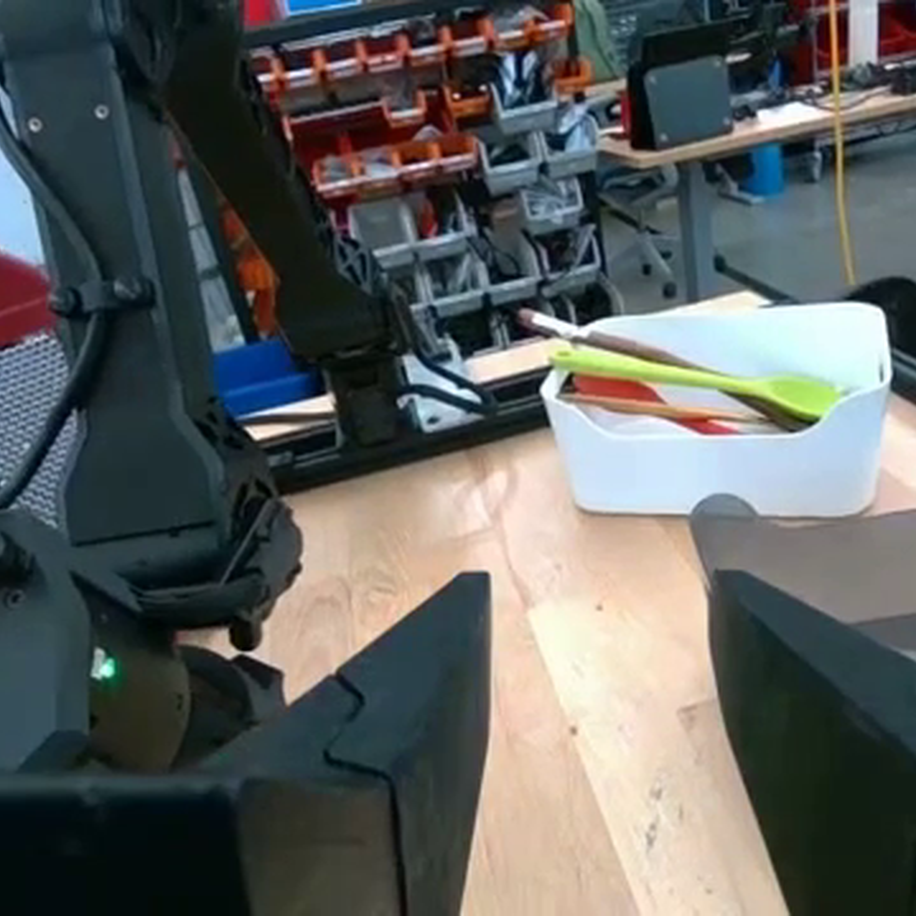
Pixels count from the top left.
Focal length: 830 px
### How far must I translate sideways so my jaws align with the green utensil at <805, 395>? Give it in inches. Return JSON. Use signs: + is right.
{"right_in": 6.6}

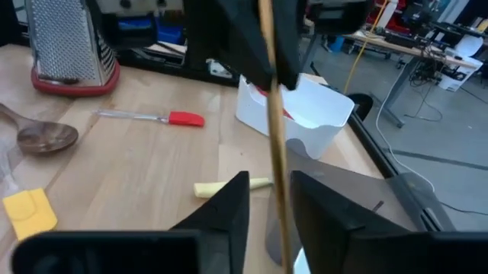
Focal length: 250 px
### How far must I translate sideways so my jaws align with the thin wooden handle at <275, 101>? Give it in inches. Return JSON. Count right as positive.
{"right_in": 0.1}

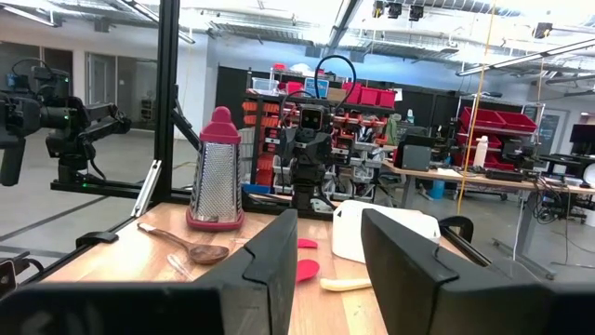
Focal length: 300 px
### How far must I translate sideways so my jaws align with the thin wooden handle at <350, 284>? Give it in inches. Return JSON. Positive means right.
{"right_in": 2.7}

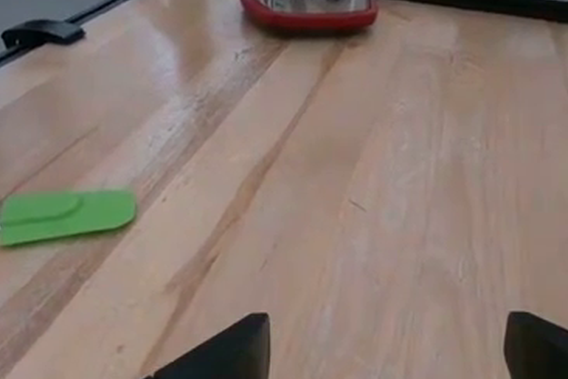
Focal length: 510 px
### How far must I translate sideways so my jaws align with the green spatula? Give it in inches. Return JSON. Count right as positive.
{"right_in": -5.8}

